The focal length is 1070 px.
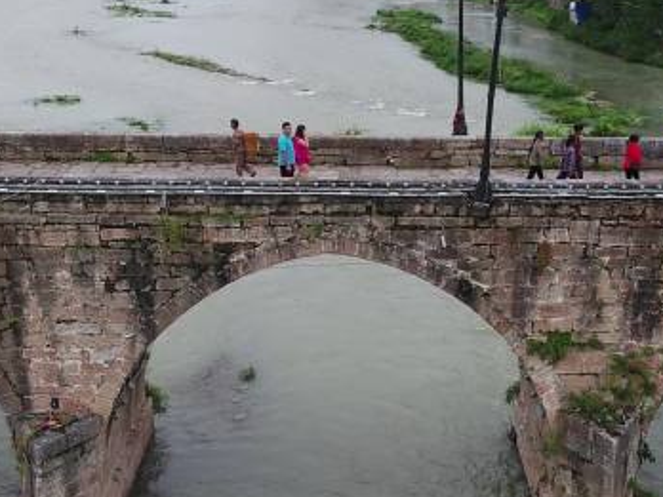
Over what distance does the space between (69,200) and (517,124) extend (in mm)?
23321

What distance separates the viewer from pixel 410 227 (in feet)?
40.8

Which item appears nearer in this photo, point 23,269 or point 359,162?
point 23,269

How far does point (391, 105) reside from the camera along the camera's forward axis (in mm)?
37314

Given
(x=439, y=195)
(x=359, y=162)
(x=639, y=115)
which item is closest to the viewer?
(x=439, y=195)

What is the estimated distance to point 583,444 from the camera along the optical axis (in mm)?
12795

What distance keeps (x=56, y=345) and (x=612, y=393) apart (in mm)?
6722

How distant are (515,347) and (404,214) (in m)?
2.20

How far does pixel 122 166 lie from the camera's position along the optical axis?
14545 millimetres

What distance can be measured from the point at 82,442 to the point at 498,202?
18.8 ft

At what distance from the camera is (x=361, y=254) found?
12.5 meters

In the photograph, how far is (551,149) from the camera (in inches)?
576

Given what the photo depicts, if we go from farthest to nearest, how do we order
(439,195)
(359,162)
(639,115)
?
(639,115) → (359,162) → (439,195)

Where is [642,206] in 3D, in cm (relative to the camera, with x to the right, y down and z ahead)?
(363, -49, 1234)

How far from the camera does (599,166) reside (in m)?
14.8

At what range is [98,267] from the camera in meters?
12.6

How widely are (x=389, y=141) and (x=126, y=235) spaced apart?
13.5 ft

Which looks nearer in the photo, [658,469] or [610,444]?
[610,444]

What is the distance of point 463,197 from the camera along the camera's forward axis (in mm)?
12291

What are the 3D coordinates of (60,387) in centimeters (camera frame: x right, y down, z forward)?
(-328, 168, 1311)

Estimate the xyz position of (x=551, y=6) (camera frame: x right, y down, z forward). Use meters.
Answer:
(12.55, -13.80, 60.39)

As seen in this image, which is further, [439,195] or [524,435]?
[524,435]

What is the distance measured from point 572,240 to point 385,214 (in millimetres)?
2222
